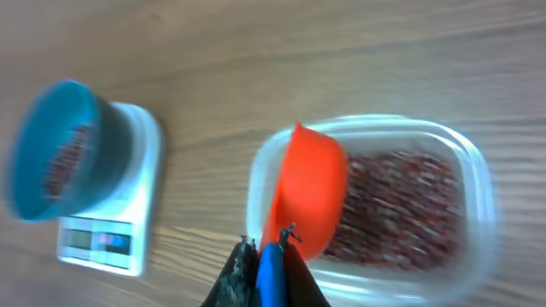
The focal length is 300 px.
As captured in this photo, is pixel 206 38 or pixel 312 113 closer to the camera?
pixel 312 113

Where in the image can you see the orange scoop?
(306, 193)

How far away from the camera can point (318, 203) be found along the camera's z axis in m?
0.12

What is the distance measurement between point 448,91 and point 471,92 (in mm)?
18

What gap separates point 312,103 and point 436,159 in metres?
0.14

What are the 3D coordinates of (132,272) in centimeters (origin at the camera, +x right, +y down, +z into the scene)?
(-16.7, 14.2, 35.1)

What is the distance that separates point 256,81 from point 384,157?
18.7cm

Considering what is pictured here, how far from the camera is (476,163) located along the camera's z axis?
17.6cm

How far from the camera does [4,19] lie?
801 millimetres

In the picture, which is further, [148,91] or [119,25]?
[119,25]

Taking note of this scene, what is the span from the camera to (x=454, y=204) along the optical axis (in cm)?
20.7

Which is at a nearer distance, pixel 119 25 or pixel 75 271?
pixel 75 271

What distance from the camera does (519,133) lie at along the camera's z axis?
0.23 metres

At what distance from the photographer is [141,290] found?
1.173 ft

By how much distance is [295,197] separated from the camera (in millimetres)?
112

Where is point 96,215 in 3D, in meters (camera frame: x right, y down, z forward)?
(-0.237, 0.083, 0.394)

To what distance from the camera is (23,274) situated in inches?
18.59

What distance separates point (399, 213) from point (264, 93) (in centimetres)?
20.2
